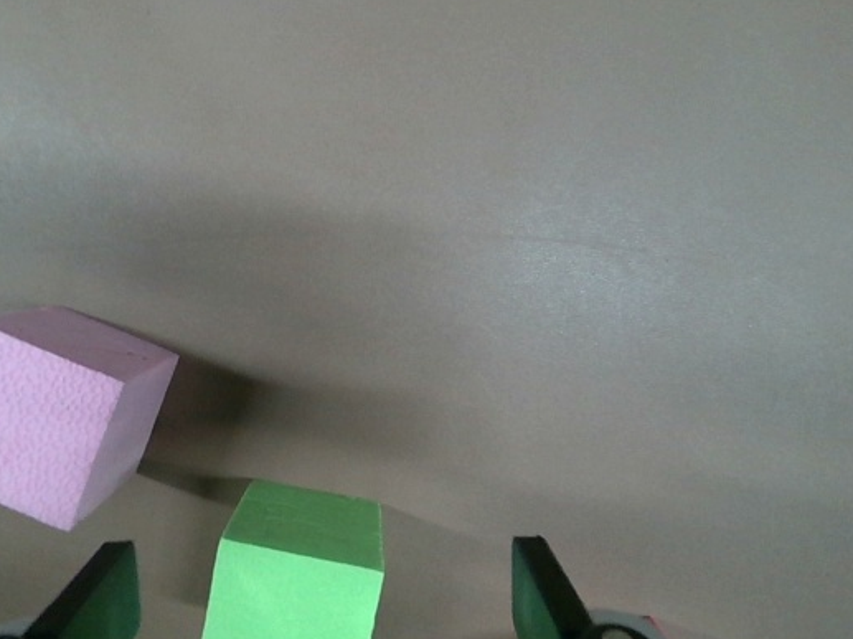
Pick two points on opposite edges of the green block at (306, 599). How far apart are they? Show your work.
Actual size ≈ 6.0 cm
Edge pixels: (213, 582), (375, 613)
Apparent size = √((375 − 213)² + (613 − 582)²) = 165 px
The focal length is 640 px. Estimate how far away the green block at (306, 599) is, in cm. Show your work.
Depth = focal length × actual size ÷ apparent size = 640 × 6.0 ÷ 165 = 23.3 cm
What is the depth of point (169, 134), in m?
0.27
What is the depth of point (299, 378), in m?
0.28
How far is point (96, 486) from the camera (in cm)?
23.9
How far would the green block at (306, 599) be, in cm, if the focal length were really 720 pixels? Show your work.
Depth = focal length × actual size ÷ apparent size = 720 × 6.0 ÷ 165 = 26.2 cm
